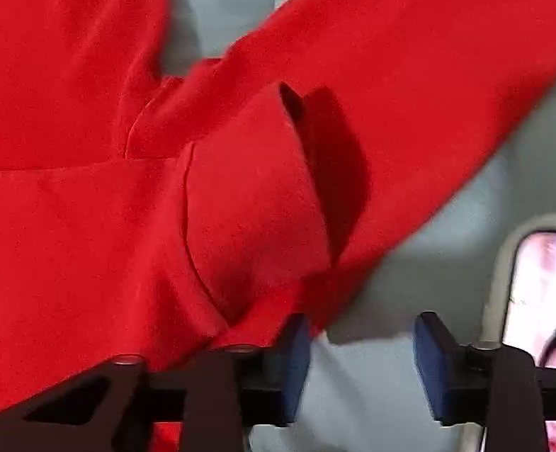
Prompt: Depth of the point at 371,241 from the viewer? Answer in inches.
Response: 7.8 in.

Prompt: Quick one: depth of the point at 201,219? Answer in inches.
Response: 7.6 in.

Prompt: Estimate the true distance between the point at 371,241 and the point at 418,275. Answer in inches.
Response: 0.9 in.

